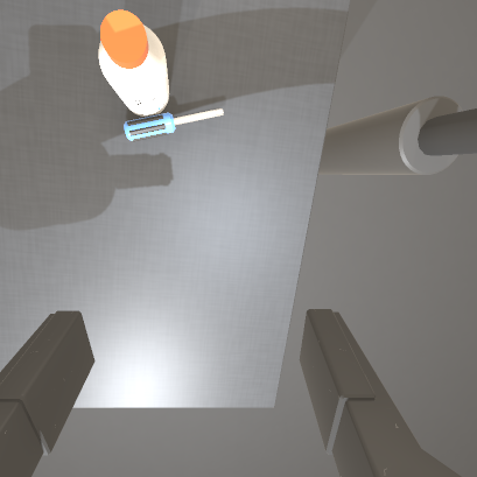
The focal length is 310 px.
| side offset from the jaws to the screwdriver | 57 millimeters to the left |
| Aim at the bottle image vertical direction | Up |
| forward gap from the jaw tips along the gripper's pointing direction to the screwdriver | 283 millimeters |
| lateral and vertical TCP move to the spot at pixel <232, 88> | 20 millimeters to the right; 79 millimeters up |
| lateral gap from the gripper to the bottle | 52 millimeters to the left |
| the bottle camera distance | 214 millimeters |
